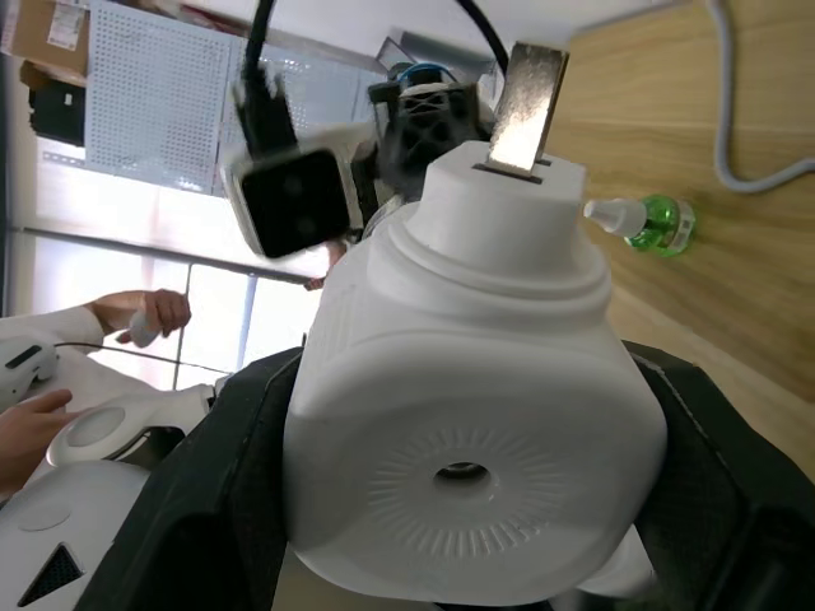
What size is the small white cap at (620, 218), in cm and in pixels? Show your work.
True size ≈ 4.2 cm
Edges: (588, 218), (646, 218)
Apparent size = 646 − 588 = 58 px
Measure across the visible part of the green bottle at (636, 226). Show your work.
True size ≈ 3.8 cm
Edges: (632, 246), (644, 197)
Apparent size = √((644 − 632)² + (246 − 197)²) = 50 px
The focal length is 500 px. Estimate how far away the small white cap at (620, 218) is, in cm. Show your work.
Depth = focal length × true size / apparent size = 500 × 4.2 / 58 = 36.2 cm
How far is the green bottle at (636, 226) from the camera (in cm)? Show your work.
Depth = focal length × true size / apparent size = 500 × 3.8 / 50 = 38.0 cm
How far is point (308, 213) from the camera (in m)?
0.208
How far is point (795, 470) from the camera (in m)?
0.060
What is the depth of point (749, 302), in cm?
31.2
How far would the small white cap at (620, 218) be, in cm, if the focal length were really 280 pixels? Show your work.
Depth = focal length × true size / apparent size = 280 × 4.2 / 58 = 20.3 cm
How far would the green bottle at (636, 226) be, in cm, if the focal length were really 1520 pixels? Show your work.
Depth = focal length × true size / apparent size = 1520 × 3.8 / 50 = 115.5 cm
